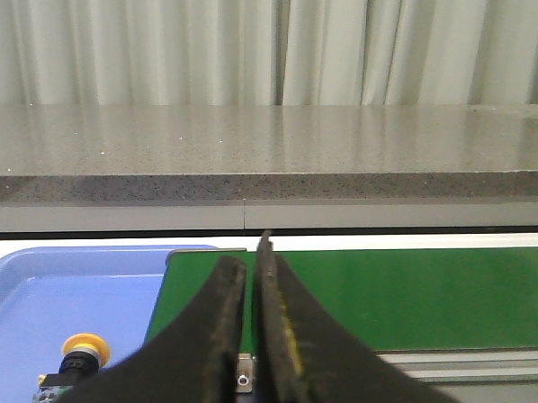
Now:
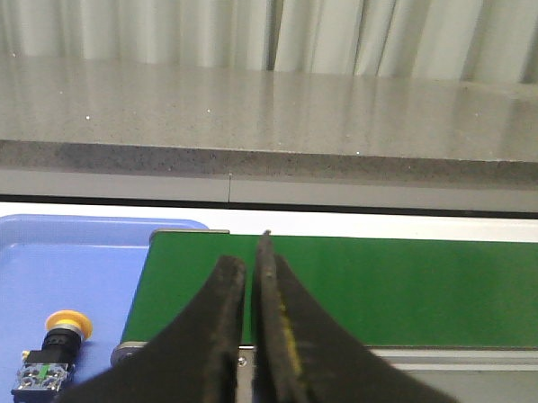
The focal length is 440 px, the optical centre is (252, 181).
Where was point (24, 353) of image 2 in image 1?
[41, 378]
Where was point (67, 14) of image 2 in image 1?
[82, 64]
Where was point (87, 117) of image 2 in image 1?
[102, 153]
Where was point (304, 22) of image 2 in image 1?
[309, 57]
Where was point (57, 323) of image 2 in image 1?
[74, 347]
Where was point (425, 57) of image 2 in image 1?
[430, 84]
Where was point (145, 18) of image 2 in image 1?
[155, 63]
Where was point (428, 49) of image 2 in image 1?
[433, 76]
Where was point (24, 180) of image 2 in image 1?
[41, 215]
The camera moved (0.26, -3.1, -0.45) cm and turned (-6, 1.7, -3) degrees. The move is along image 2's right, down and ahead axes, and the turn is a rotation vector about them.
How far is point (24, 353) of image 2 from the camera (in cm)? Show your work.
In image 1: (41, 378)
Lens distortion: small
Corrected for the turn = (41, 378) rotated by (6, -1.7, 3) degrees = (25, 316)
Disparity in y = 316 - 353 = -37 px
Pixels from centre = 316 - 181 = 135 px
Depth = (focal length * move down - pixels from centre * move ahead) / disparity = (440 * (-3.1) - 135 * (-0.45)) / (-37) = (-1364 - (-60.75)) / (-37) = -1303.25 / (-37) = 35.2 cm
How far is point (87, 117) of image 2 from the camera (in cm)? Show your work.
In image 1: (102, 153)
Lens distortion: small
Corrected for the turn = (102, 153) rotated by (6, -1.7, 3) degrees = (88, 97)
Disparity in y = 97 - 117 = -20 px
Pixels from centre = 97 - 181 = -84 px
Depth = (focal length * move down - pixels from centre * move ahead) / disparity = (440 * (-3.1) - (-84) * (-0.45)) / (-20) = (-1364 - 37.8) / (-20) = -1401.8 / (-20) = 70.1 cm
